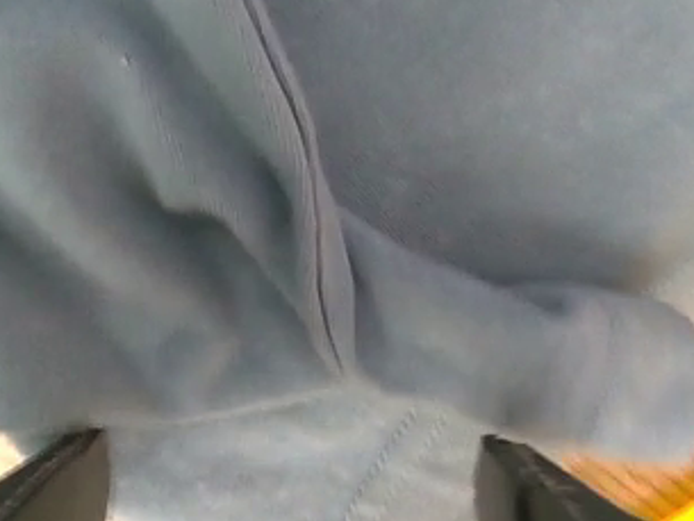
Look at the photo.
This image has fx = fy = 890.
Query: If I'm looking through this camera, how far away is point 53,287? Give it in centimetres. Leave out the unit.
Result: 14
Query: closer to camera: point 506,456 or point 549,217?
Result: point 506,456
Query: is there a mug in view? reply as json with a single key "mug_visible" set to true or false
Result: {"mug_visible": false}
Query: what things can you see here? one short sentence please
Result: there's a crumpled grey cloth item with seams, two dark gripper fingers, and a bit of an orange-yellow surface in the corner.
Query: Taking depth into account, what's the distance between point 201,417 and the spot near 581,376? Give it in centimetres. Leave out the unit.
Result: 7
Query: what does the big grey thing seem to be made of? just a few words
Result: soft woven fabric
